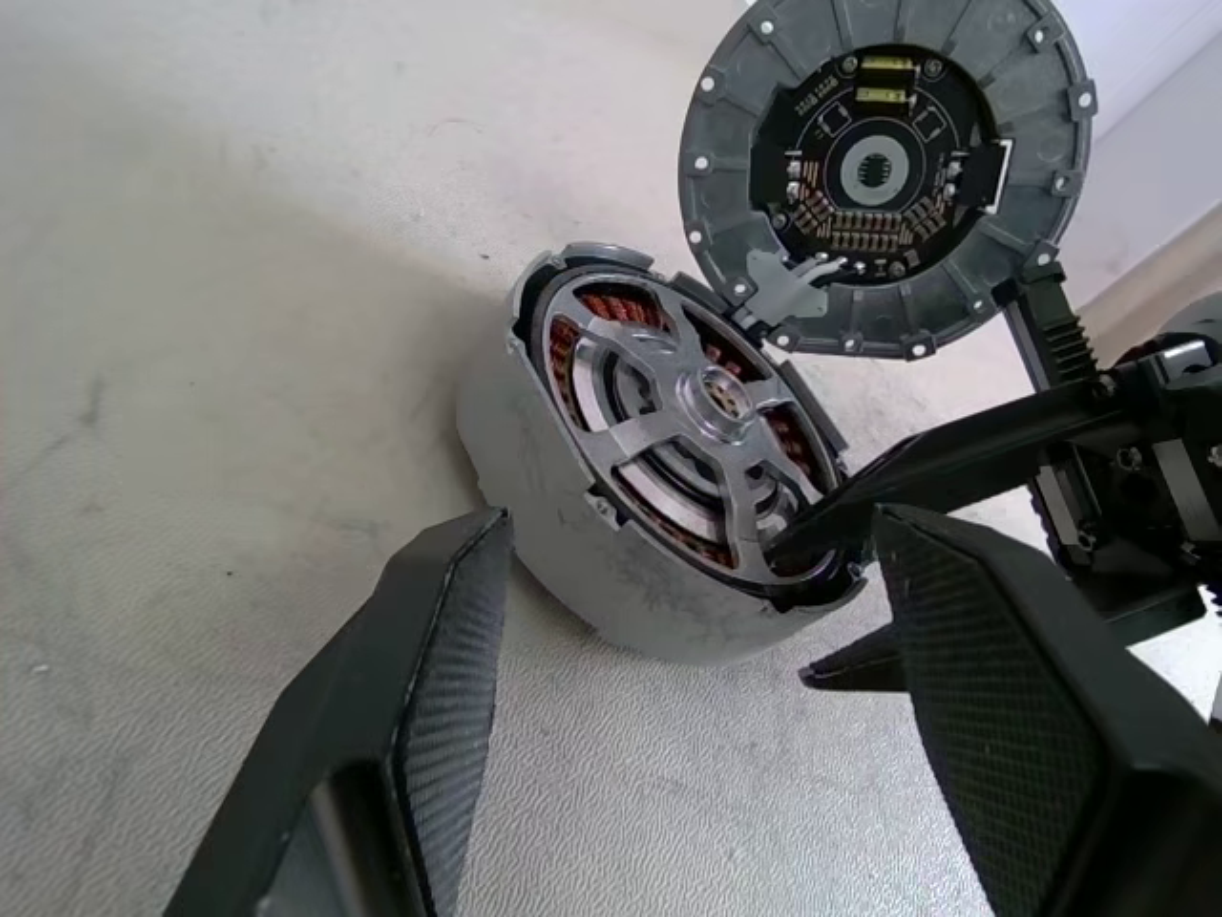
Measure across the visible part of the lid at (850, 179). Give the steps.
True size ≈ 8.8 cm
Opposite edges: (680, 179), (1081, 179)
Size in pixels = 1081 - 680 = 401 px
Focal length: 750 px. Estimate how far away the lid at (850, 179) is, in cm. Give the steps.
Distance = focal length × true size / size in pixels = 750 × 8.8 / 401 = 16.5 cm
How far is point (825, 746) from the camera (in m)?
0.165
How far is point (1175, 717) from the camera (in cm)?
6.0
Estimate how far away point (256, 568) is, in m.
0.114
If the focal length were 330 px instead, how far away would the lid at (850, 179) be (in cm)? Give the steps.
Distance = focal length × true size / size in pixels = 330 × 8.8 / 401 = 7.2 cm
